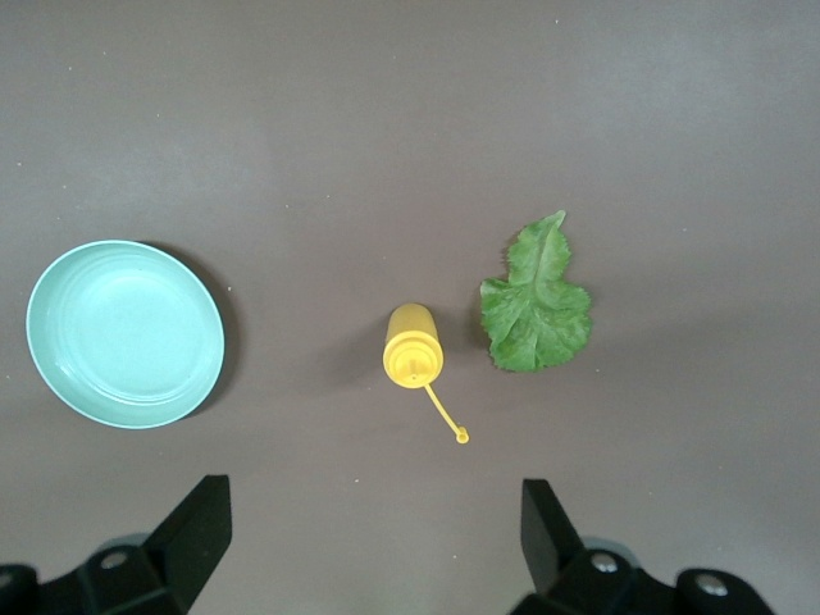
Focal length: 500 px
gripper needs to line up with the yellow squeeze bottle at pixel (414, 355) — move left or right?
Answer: right
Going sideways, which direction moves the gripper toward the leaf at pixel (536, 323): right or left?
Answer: right
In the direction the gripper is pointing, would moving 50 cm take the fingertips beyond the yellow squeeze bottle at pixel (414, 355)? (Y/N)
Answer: Y
